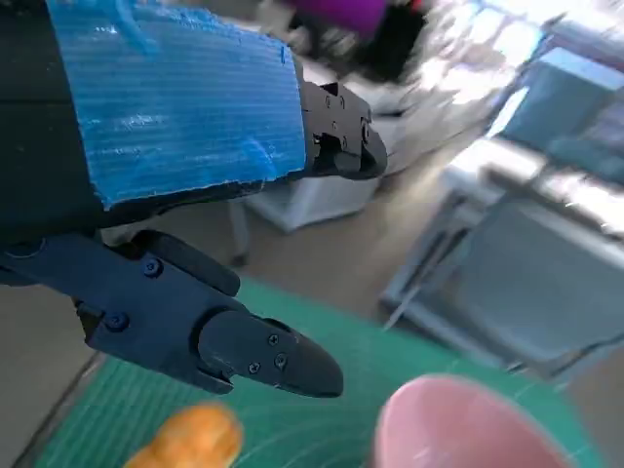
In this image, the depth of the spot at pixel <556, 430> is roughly 46.6 cm.
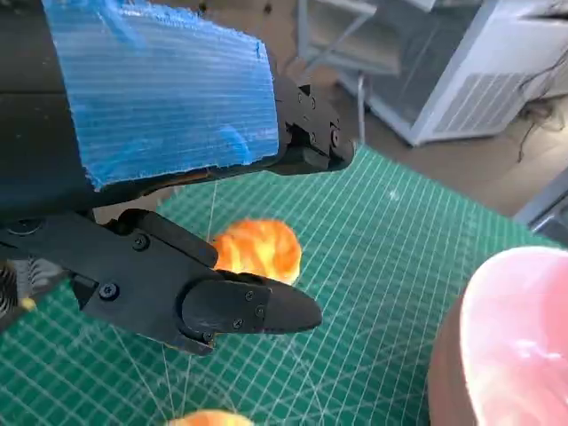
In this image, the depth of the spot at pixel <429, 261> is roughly 32.0 cm.
